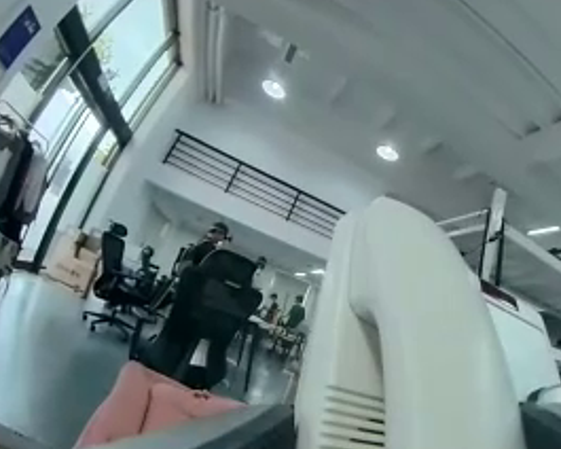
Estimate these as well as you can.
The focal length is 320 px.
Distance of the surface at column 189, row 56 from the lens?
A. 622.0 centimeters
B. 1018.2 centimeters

A

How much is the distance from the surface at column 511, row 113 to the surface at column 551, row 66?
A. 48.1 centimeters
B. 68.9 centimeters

A

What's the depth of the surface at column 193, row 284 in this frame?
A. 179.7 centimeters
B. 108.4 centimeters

A

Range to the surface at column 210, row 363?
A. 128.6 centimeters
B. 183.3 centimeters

B

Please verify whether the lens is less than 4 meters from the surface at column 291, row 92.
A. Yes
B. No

B

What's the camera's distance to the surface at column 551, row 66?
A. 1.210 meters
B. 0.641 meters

A

